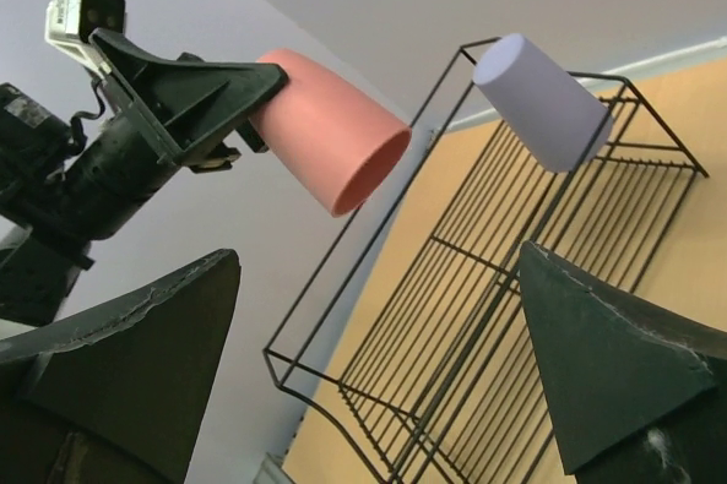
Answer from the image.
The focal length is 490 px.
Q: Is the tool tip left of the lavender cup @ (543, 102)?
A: yes
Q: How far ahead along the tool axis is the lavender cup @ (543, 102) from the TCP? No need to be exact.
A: 10 inches forward.
